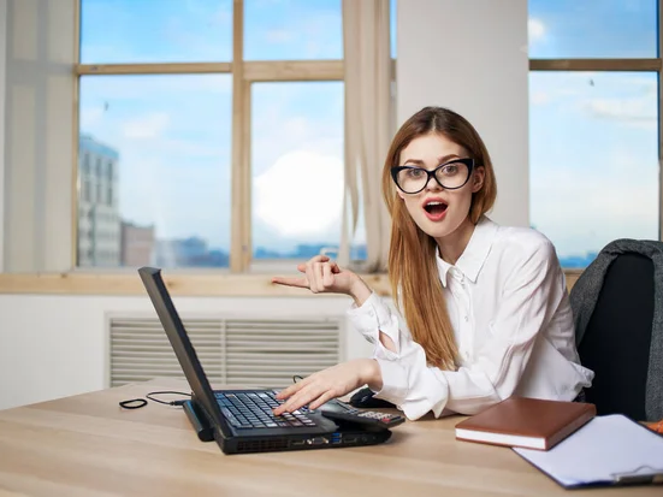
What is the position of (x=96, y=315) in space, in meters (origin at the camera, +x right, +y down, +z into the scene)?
(-1.08, 0.31, 2.91)

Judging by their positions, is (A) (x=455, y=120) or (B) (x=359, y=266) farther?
(B) (x=359, y=266)

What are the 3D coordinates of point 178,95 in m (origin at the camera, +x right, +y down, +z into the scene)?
(-0.79, -0.79, 3.28)

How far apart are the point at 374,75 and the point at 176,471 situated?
232 centimetres

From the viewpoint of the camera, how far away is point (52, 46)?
3.25 m

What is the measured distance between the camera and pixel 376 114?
2846 millimetres

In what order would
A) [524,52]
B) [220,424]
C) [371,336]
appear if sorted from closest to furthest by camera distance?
[220,424] → [371,336] → [524,52]

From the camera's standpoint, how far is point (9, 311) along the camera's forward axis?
2.96 m

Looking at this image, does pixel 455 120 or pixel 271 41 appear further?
pixel 271 41

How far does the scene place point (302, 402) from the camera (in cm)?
101

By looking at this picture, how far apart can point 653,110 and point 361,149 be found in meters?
1.52

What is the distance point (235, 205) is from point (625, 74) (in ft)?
6.70

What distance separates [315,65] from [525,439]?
2549 mm

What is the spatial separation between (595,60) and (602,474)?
2833mm

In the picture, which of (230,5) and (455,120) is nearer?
(455,120)

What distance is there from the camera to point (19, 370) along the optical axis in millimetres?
2956

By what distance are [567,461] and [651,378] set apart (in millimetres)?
779

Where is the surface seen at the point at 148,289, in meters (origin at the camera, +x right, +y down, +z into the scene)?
(-0.29, 0.07, 1.02)

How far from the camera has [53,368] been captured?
9.66 feet

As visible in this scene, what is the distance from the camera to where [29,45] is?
3.18m

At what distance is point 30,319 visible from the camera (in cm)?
295

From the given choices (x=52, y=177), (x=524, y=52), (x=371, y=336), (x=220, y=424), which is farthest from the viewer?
(x=52, y=177)

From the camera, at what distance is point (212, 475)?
2.66 feet
